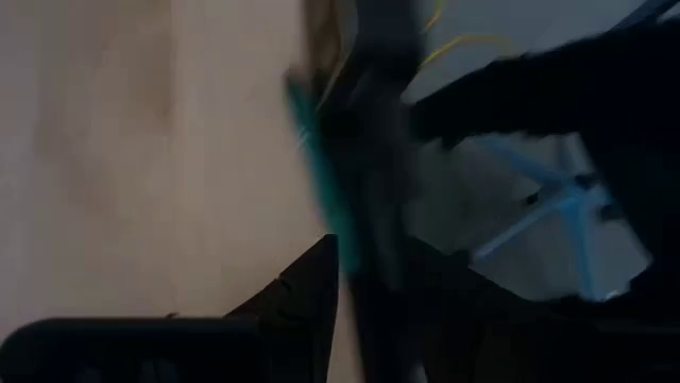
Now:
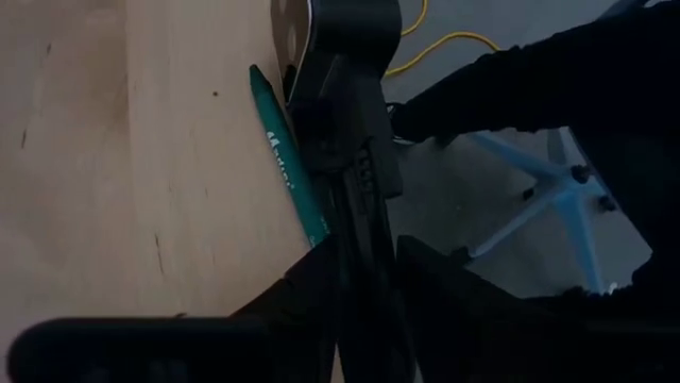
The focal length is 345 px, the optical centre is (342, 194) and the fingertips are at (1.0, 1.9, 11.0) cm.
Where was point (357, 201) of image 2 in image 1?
[378, 201]
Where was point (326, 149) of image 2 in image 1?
[352, 146]
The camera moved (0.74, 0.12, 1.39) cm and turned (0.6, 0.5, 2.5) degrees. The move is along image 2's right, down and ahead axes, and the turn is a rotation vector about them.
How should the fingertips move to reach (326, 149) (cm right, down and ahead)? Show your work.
In image 1: (352, 146)
Lens distortion: small
With the camera's turn undone = (352, 146) rotated by (-0.6, -0.5, -2.5) degrees = (347, 149)
Shift in x = 347 − 326 = 21 px
Pixels from centre = 347 − 342 = 5 px
Depth = (focal length × move right − pixels from centre × move ahead) ÷ shift = (345 × 0.74 − 5 × 1.39) ÷ 21 = (255.3 − 6.95) ÷ 21 = 248.35 ÷ 21 = 11.8 cm
Right of the camera = (x − centre x) × depth ÷ focal length = (326 − 342) × 11.8 ÷ 345 = -0.5 cm
Down from the camera = (y − centre y) × depth ÷ focal length = (149 − 194) × 11.8 ÷ 345 = -1.5 cm
Offset = (right, down, depth) − fingertips = (-0.5, -1.5, 11.8) − (1.0, 1.9, 11.0) = (-1.5, -3.4, 0.8) cm
Between the fingers? no
